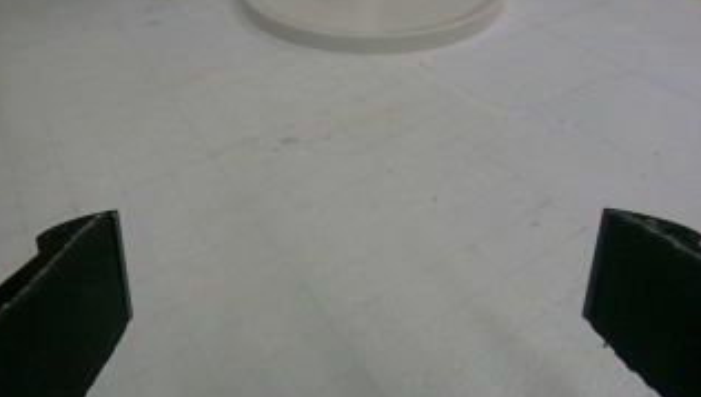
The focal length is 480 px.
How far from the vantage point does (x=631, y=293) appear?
83mm

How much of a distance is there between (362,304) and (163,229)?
97mm

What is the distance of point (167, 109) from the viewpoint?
0.915ft

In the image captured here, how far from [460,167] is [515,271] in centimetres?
6.4

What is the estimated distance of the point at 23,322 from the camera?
0.059 meters

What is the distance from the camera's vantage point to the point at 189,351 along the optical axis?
0.170 metres

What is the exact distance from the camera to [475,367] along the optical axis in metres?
0.170

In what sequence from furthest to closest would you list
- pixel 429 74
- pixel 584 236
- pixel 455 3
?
pixel 455 3 → pixel 429 74 → pixel 584 236

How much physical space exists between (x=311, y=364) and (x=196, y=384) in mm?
41

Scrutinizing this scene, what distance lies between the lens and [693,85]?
30.0cm

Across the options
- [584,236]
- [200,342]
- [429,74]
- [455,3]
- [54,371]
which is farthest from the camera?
[455,3]

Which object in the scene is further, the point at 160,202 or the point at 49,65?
the point at 49,65

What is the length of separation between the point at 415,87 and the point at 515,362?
0.177m

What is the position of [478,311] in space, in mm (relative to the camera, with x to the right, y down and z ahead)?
(48, 43, 186)

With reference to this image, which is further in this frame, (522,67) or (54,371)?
(522,67)

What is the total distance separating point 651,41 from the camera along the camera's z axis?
0.338 meters

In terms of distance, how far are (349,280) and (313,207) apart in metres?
0.044

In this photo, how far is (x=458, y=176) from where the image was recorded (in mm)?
241

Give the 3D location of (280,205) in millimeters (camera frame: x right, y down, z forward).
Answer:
(-33, 3, 224)

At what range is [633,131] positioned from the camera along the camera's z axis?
26.7cm

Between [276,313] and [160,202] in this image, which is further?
[160,202]

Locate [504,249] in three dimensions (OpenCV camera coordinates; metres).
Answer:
(0.064, 0.021, 0.209)

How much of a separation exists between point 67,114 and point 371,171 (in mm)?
186
